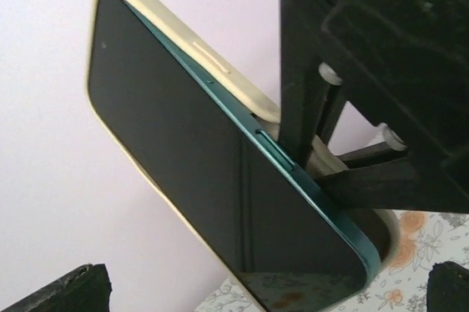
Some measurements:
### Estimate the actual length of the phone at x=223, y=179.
~14.6 centimetres

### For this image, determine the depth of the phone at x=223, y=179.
~13.7 centimetres

